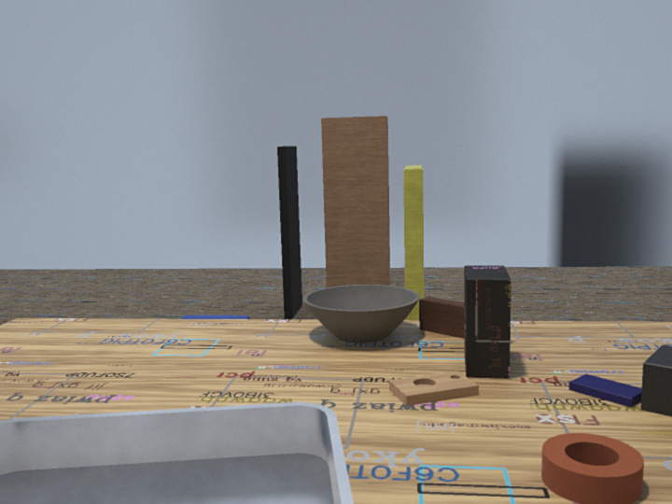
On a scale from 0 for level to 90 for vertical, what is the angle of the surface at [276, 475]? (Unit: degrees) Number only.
0
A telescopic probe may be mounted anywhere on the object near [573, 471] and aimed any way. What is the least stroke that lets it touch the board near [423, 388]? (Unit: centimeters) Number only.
12.3
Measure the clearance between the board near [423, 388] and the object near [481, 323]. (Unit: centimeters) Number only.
1.0
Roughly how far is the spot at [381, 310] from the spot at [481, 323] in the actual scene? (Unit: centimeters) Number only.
12.0
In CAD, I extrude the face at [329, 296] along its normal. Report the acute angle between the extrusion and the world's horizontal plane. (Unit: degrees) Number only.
32
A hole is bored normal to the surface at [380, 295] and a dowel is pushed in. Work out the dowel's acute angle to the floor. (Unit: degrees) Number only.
34
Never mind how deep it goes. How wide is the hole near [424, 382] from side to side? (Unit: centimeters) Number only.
2.0
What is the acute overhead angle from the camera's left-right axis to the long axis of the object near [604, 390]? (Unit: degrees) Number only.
49
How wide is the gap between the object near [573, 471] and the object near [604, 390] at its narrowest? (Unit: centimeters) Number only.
10.5
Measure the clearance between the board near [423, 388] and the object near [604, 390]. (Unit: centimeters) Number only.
7.9
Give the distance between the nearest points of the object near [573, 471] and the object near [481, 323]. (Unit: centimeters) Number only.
15.4
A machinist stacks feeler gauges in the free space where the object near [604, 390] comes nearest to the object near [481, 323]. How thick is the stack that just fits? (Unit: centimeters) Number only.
5.2
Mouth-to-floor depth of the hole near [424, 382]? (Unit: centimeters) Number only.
0.5
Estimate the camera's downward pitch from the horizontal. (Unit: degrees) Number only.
9
